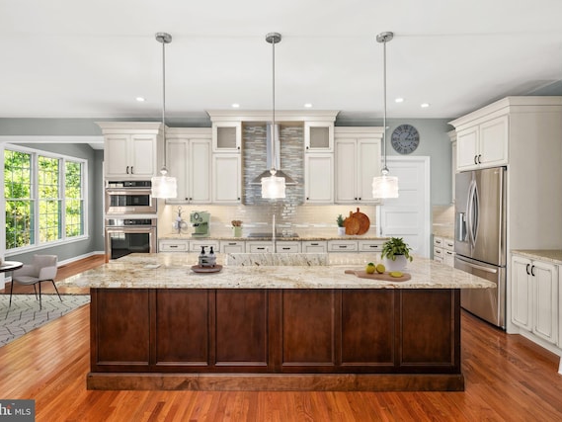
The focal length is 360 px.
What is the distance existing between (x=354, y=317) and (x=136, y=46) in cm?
292

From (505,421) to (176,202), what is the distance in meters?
4.64

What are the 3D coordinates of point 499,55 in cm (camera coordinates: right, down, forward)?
(204, -145, 334)

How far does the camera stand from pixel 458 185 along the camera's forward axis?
15.2 feet

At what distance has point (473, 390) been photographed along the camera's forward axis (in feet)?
9.00

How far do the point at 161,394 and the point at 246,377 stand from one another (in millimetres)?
645

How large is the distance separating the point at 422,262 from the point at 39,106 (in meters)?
5.31

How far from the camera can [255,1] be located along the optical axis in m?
2.43

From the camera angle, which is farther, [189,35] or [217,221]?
[217,221]

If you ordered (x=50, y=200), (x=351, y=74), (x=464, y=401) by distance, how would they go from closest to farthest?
(x=464, y=401) → (x=351, y=74) → (x=50, y=200)

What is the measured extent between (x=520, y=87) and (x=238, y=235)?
415cm

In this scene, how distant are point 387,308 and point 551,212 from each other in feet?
8.29

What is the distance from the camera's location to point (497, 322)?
401 cm

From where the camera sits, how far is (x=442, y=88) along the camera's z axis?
4.27 meters

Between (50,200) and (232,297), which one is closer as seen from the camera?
(232,297)

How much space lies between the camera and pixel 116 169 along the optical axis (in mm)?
5194

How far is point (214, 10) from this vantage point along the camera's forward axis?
255cm

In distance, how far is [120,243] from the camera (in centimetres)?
513

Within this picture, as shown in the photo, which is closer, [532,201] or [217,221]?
[532,201]

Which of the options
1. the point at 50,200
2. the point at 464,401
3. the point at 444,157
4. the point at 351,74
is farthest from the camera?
the point at 50,200

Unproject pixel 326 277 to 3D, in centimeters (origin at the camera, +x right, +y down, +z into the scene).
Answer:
(35, 51, 274)

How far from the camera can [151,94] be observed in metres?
4.47

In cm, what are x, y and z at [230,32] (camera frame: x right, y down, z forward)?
(-40, -143, 287)
